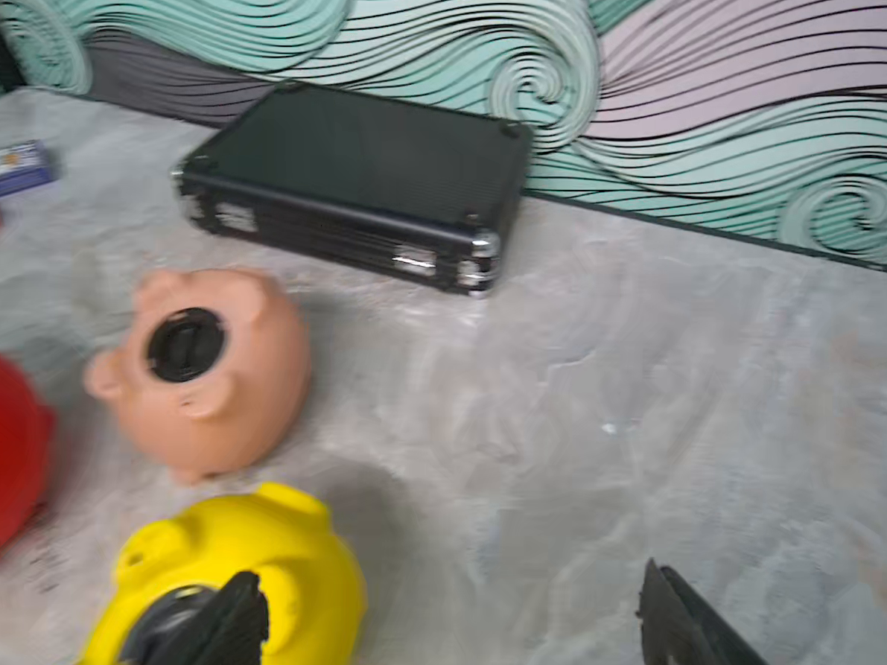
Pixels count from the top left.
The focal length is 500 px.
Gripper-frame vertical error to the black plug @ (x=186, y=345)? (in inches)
It's 2.0 inches down.
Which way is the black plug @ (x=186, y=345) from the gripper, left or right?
Left, I think.
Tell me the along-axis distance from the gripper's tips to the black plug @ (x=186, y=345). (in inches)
Something like 6.9 inches.
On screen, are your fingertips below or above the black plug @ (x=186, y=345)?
In the photo, the fingertips are below the black plug @ (x=186, y=345).
